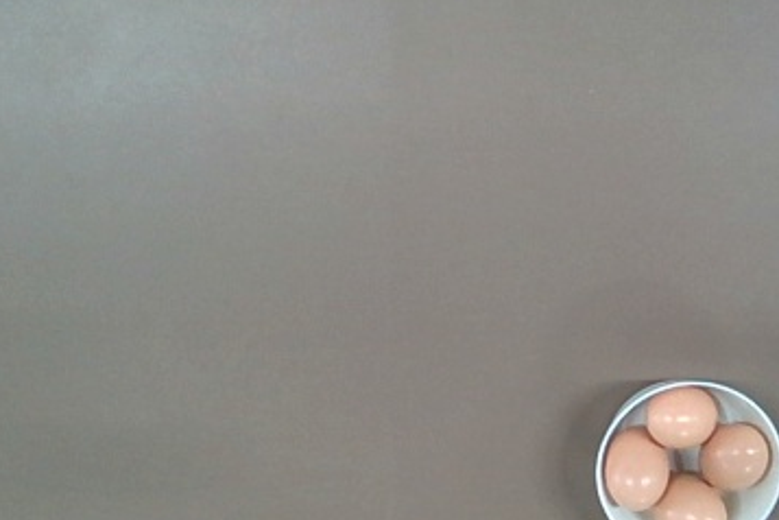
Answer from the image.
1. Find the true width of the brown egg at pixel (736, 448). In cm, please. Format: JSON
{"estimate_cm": 4.2}
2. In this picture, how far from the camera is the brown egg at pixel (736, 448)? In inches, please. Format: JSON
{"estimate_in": 20.9}
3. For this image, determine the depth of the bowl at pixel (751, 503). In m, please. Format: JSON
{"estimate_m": 0.544}
